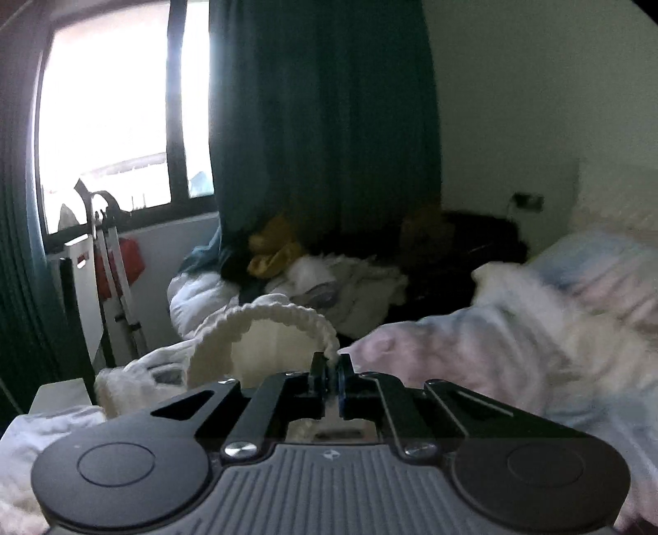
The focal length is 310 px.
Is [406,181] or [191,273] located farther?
[406,181]

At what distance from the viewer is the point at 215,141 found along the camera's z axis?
114.0 cm

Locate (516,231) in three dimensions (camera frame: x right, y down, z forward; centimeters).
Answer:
(106.0, -30.9, 151.5)

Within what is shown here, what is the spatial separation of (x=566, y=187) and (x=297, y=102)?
1.46 m

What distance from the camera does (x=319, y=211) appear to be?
1.54 m

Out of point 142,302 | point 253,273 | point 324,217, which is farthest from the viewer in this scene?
point 324,217

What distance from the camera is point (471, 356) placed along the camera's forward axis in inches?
19.31

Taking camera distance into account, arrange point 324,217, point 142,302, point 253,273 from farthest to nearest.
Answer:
point 324,217 > point 142,302 > point 253,273

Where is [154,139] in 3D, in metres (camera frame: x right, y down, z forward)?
(-0.961, -0.794, 1.354)

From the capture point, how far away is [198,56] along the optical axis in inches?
49.94

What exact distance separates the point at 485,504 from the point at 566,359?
0.56 meters

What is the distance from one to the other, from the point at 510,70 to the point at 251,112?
1483 mm

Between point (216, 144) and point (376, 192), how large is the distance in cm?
92.3

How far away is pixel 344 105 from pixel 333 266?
94.4cm

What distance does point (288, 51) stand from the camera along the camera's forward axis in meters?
1.21

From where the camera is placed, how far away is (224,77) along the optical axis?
1.09m

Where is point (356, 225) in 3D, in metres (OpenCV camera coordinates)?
(0.143, -0.325, 1.665)

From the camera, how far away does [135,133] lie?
4.268 feet

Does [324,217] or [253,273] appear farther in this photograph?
[324,217]

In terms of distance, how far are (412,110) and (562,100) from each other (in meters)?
0.96

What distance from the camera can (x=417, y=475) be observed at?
0.05 meters

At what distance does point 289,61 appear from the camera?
4.029ft

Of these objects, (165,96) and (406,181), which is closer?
(165,96)
